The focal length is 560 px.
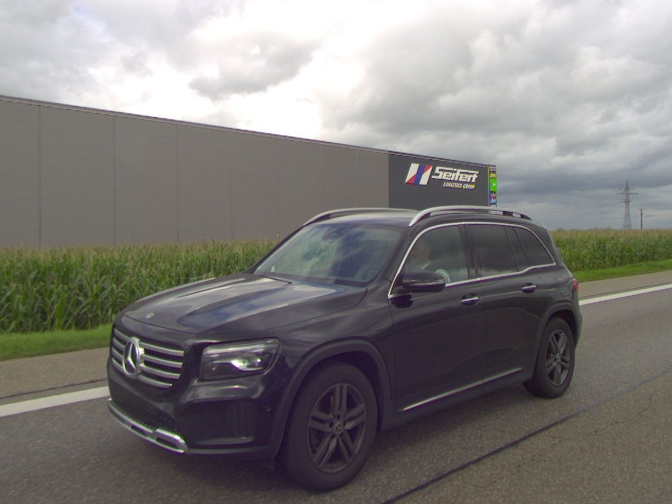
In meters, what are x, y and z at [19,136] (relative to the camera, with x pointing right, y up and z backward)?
(-29.35, 10.28, -49.83)

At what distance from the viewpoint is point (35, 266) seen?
39.4 ft

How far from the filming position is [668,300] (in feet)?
40.8

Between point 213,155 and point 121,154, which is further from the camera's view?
point 213,155

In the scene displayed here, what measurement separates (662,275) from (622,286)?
205 inches

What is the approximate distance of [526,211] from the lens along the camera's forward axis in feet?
18.6

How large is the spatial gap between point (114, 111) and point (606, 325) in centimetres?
5637

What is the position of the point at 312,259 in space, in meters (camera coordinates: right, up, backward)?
(-0.23, -0.07, -5.30)

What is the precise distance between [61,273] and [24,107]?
45919mm

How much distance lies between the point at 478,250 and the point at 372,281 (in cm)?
126

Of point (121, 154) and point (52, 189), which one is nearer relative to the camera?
point (52, 189)

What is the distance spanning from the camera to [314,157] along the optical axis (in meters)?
76.4

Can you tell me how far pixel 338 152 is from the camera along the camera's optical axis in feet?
262

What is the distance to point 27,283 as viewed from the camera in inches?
498

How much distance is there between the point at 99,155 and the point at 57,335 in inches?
1821

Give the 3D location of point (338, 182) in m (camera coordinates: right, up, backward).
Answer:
(0.26, 9.51, -79.90)

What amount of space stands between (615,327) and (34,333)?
10890 millimetres

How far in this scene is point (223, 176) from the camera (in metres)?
65.8

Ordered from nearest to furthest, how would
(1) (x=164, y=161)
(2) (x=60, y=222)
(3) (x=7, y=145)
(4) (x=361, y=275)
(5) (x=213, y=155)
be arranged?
(4) (x=361, y=275)
(3) (x=7, y=145)
(2) (x=60, y=222)
(1) (x=164, y=161)
(5) (x=213, y=155)

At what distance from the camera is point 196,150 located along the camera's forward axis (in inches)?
2492

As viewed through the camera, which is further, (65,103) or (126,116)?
(126,116)

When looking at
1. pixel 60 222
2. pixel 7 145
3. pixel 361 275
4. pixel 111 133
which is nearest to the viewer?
pixel 361 275

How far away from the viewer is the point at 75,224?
176 feet
